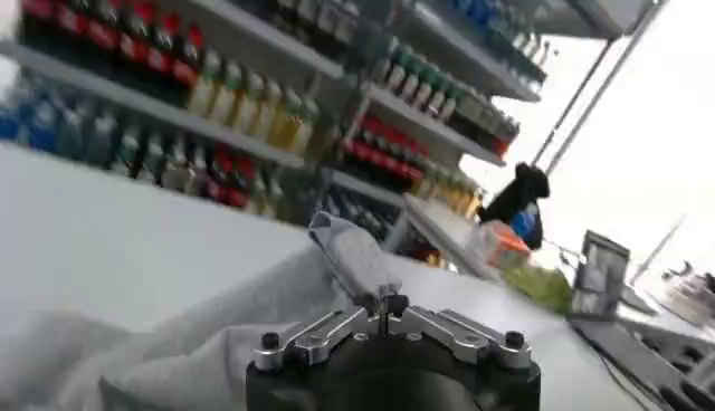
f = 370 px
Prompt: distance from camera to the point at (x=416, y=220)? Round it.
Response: 55 in

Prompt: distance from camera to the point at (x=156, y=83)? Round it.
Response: 45 in

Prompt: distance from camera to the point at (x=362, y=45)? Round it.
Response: 50 in

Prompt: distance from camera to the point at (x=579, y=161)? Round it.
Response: 116 in

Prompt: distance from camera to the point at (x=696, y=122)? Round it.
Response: 101 in

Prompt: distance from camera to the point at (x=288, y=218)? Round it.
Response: 55 in

